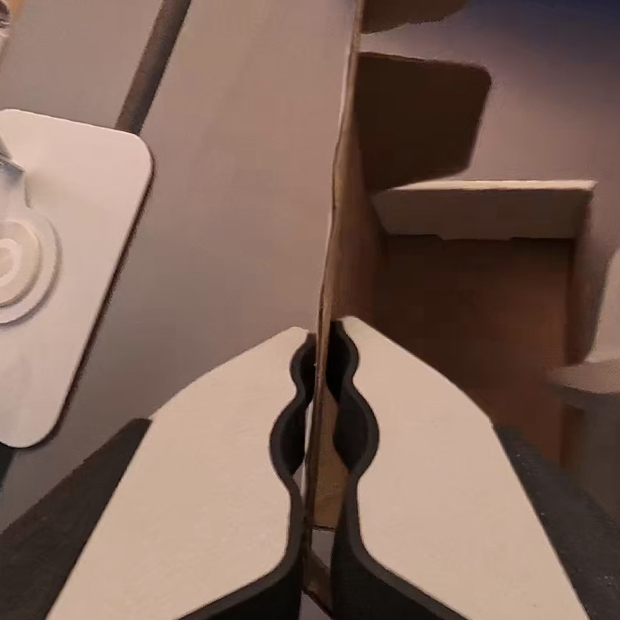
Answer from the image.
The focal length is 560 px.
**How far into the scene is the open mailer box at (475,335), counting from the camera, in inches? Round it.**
12 in

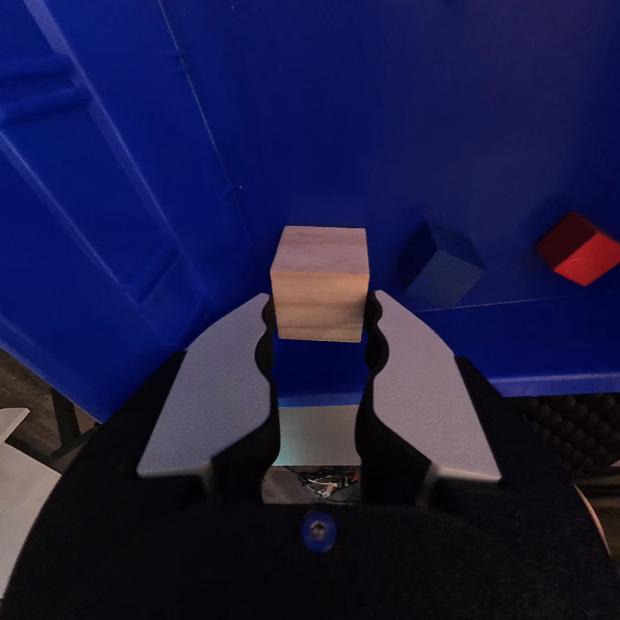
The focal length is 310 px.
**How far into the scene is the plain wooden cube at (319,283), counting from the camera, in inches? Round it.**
5 in

